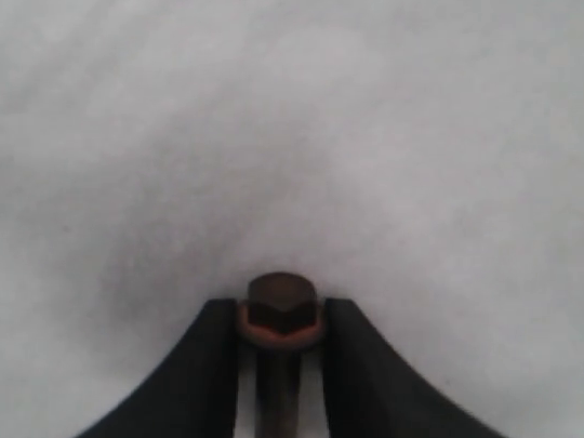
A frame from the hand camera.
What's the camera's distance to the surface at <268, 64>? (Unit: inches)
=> 4.2in
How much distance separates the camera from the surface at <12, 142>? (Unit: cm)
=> 10.5cm
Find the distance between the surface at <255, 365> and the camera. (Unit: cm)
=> 12.4cm
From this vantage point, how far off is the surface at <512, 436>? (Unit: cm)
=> 13.8cm
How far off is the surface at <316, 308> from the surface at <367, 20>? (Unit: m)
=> 0.058m
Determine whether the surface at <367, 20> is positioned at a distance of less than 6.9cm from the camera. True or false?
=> false
